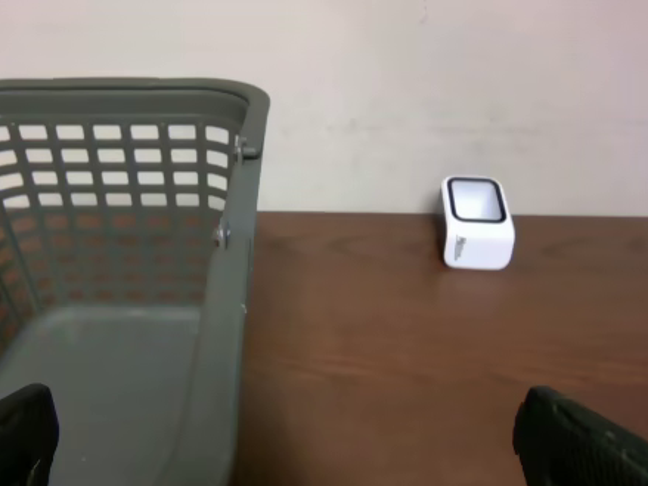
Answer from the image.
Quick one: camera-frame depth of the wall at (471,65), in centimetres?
66.4 cm
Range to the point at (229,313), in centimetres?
17.9 cm
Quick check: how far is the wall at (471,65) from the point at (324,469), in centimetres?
53.8 cm
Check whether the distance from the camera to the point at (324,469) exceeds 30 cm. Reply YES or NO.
YES
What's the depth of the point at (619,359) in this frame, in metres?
0.540 m
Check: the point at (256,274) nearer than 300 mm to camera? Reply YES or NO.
NO
